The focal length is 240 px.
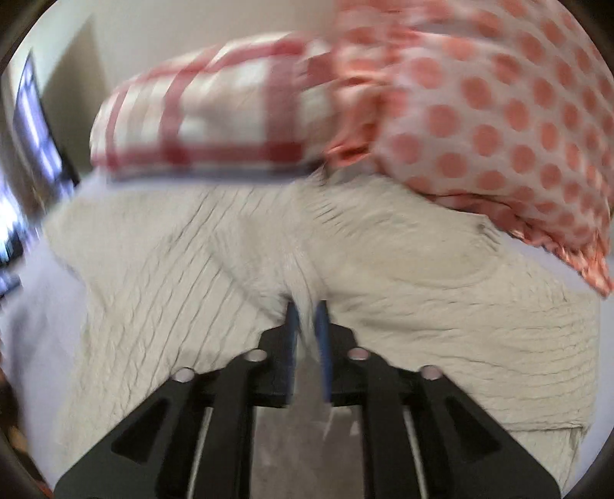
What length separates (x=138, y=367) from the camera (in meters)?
0.122

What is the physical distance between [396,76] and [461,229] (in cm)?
14.8

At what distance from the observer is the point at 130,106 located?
0.201m

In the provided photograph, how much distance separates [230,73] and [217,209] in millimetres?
140

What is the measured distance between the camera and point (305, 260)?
174 millimetres

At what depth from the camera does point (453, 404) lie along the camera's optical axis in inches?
1.97

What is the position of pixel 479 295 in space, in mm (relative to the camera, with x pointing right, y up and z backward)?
(135, -35, -146)

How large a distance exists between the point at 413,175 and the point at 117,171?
0.376m

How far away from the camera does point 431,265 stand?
16.7cm

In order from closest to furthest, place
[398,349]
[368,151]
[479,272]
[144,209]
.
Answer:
[398,349], [479,272], [368,151], [144,209]

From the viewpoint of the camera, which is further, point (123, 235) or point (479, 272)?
point (123, 235)

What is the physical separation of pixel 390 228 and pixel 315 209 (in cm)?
6.7

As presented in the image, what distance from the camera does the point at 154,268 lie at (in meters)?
0.180

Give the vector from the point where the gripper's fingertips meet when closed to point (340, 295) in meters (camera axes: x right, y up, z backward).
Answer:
(0.022, 0.006, -0.027)

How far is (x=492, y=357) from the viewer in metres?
0.114

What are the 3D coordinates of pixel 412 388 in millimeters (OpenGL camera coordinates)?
(36, -47, -65)

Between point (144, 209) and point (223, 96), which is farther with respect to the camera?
point (144, 209)

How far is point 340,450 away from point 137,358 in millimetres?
150

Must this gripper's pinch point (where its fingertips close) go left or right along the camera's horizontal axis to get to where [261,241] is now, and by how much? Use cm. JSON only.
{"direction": "left", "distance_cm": 3.8}

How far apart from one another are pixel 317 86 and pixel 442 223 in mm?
163

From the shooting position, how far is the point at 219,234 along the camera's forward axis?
0.198 metres

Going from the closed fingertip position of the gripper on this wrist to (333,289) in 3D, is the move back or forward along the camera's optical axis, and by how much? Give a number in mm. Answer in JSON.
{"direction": "forward", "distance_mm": 29}

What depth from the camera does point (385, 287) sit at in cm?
15.7

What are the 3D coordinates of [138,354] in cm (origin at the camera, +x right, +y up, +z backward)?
(-12.5, -7.8, -13.0)

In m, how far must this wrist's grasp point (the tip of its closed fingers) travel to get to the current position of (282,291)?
0.033

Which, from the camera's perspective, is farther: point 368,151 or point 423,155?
point 368,151

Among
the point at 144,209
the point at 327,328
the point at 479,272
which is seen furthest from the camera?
the point at 144,209
